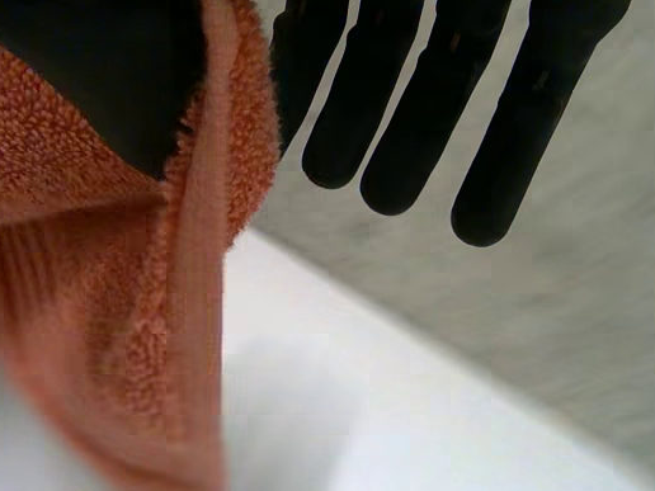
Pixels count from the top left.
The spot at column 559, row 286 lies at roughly 52 centimetres from the camera.
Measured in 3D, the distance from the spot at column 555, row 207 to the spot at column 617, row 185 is 6 centimetres.
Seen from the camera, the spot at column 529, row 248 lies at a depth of 52 centimetres.
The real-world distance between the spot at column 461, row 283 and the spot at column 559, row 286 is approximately 10 centimetres.
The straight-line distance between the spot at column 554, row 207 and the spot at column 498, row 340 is 15 centimetres.
